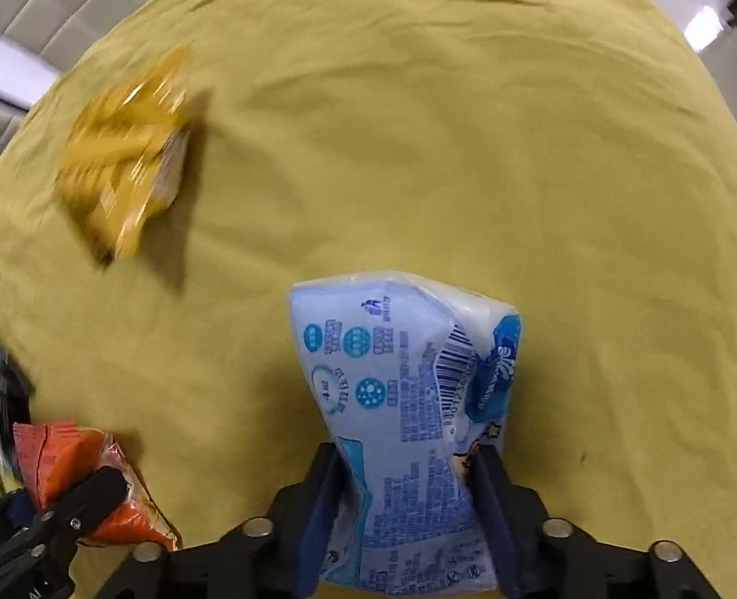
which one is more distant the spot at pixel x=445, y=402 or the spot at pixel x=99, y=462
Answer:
the spot at pixel x=99, y=462
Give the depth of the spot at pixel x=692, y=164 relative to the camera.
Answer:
0.101 m
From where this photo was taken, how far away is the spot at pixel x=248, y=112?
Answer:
0.136 m
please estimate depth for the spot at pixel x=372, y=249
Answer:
0.126 m
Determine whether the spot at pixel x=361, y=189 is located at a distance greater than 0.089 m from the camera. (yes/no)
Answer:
yes
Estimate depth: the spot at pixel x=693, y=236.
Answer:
0.102 m
